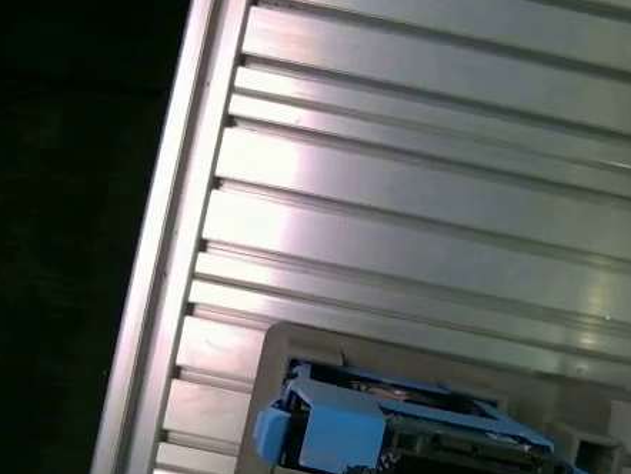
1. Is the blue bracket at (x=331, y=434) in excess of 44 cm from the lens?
no
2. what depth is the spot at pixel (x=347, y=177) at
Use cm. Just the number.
35.6
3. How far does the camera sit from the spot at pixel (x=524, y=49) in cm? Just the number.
36.0
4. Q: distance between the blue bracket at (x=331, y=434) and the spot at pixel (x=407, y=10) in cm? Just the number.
27.9
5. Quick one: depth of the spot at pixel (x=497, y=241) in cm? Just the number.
35.1
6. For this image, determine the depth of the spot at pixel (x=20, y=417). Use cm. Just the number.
114.2
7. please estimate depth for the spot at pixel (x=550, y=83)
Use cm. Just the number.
35.8
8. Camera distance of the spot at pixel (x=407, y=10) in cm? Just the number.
36.4
